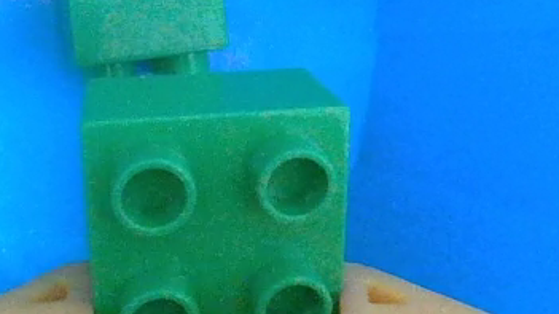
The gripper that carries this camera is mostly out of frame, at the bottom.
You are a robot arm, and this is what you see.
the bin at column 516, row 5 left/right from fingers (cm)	right 6.0
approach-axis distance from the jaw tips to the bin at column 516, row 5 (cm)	4.9
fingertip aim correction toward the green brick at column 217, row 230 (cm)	right 0.0 and up 2.4
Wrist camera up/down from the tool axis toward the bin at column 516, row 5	up
